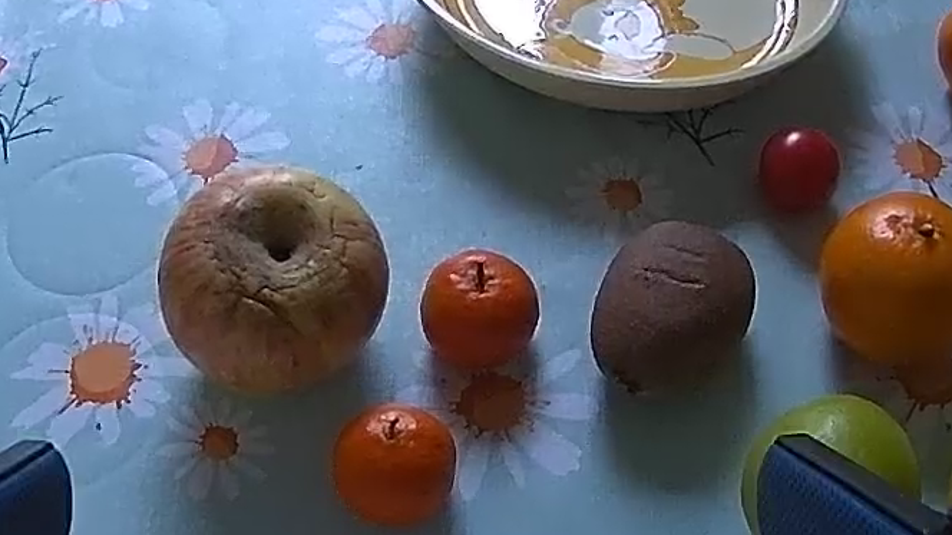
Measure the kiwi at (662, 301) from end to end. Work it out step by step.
Actual span ≈ 4.7 cm
Opposite edges: (615, 257), (723, 358)
Span in the image = √((723 - 615)² + (358 - 257)²) = 148 px
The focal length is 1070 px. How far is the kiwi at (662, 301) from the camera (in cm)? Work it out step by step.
Depth = focal length × actual span / span in the image = 1070 × 4.7 / 148 = 34.0 cm
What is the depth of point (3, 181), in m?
0.415
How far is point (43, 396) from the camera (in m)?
0.349
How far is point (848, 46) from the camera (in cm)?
44.7
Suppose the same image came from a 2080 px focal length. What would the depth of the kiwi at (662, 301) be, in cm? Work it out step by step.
Depth = focal length × actual span / span in the image = 2080 × 4.7 / 148 = 66.1 cm
